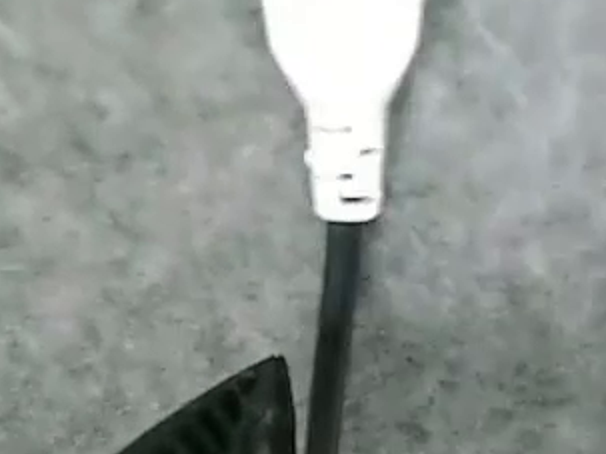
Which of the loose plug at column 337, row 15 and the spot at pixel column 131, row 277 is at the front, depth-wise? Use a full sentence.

Of the loose plug at column 337, row 15 and the spot at pixel column 131, row 277, the one in front from the camera's view is the loose plug at column 337, row 15.

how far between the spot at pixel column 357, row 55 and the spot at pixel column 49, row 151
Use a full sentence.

The vector from the spot at pixel column 357, row 55 to the spot at pixel column 49, row 151 has a length of 2 inches.

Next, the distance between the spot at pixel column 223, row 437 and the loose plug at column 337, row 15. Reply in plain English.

Straight-line distance, the spot at pixel column 223, row 437 to the loose plug at column 337, row 15: 2 inches.

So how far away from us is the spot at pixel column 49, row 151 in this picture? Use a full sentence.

Looking through the camera, the spot at pixel column 49, row 151 is about 5 inches away.

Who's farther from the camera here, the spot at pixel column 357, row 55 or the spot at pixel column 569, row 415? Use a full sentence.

Depth comparison of the spot at pixel column 357, row 55 and the spot at pixel column 569, row 415: the farther is the spot at pixel column 569, row 415.

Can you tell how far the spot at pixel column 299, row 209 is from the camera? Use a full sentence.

The depth of the spot at pixel column 299, row 209 is 5 inches.

